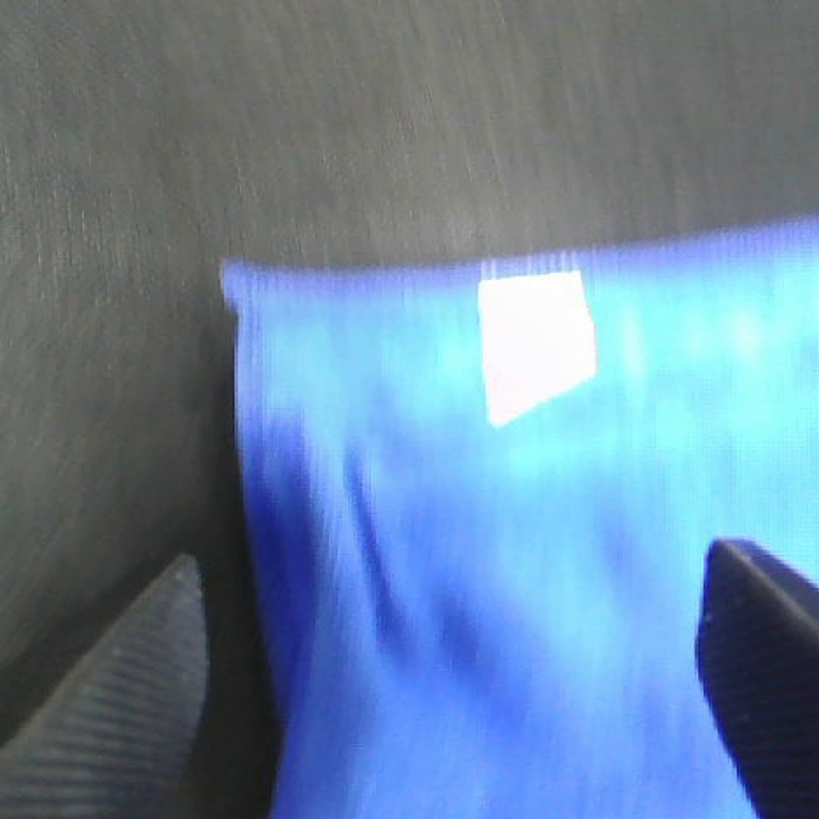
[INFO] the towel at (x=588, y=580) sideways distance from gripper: 31 millimetres right
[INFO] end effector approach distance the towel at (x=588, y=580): 54 millimetres
